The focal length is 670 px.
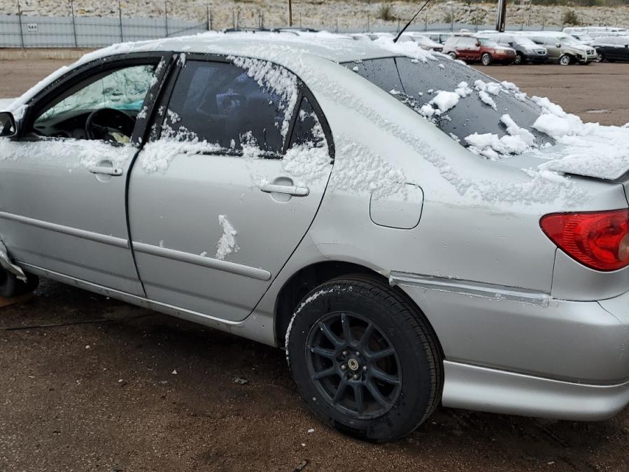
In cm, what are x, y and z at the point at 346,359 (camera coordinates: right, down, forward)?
(14, 52, 284)

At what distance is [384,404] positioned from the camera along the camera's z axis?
9.13 ft

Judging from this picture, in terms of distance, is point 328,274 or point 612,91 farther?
point 612,91

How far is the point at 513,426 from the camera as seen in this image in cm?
306

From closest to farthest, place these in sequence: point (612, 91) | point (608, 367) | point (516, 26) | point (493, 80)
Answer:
point (608, 367) < point (493, 80) < point (612, 91) < point (516, 26)

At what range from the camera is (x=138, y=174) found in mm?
3267

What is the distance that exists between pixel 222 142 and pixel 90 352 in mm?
1527

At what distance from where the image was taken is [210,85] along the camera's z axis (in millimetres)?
3221

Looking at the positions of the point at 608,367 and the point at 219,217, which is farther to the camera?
the point at 219,217

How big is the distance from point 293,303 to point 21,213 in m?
1.87

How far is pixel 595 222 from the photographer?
234 centimetres

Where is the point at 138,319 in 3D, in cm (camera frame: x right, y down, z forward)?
(-111, 52, 423)

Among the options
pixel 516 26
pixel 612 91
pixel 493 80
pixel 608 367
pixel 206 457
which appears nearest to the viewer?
pixel 608 367

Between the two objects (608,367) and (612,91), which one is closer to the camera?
(608,367)

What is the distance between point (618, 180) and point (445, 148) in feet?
2.05

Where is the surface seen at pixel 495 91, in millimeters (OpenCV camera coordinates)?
(923, -738, 3440)

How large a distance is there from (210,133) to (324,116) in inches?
24.1

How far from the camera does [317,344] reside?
2.92 metres

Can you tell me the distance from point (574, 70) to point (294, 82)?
27.9 m

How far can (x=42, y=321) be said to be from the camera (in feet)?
13.8

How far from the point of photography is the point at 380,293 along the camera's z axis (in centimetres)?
266

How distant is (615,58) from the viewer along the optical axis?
34.0 m

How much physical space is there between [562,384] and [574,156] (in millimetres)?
853
